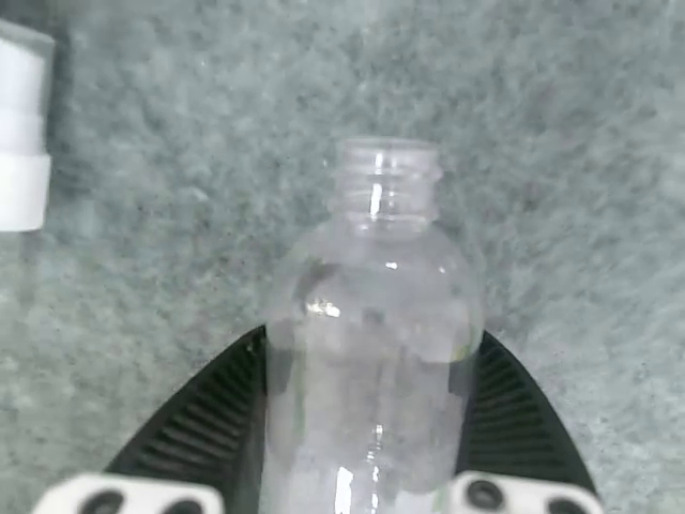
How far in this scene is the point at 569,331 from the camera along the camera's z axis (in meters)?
0.15

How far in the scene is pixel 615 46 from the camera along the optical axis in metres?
0.12

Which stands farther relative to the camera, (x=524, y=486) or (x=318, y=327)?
(x=318, y=327)

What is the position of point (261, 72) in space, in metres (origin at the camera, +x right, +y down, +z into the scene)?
(-0.022, -0.044, 0.115)

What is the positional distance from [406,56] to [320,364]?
0.08m

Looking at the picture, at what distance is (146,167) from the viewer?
119 millimetres

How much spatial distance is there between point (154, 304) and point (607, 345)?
0.13 meters

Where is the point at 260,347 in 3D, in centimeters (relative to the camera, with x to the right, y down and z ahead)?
(-2.2, 2.1, 11.5)

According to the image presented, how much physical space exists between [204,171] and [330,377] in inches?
2.34

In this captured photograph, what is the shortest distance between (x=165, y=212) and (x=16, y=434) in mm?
82

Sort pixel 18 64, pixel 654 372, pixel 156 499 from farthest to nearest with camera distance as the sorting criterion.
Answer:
1. pixel 654 372
2. pixel 18 64
3. pixel 156 499

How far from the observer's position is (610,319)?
146 millimetres

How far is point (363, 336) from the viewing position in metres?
0.11

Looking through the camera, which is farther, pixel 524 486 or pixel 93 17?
pixel 93 17

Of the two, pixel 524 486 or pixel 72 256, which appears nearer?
pixel 524 486

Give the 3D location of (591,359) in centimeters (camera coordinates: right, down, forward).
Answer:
(7.4, 3.1, 15.0)

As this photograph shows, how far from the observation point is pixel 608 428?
0.522 feet

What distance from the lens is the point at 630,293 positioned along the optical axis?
0.14 m

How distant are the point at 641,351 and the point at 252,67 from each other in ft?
0.46

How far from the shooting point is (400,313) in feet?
0.37

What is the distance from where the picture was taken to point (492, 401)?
0.10m

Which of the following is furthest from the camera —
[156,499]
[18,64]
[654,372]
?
[654,372]

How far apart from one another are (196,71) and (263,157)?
25 millimetres
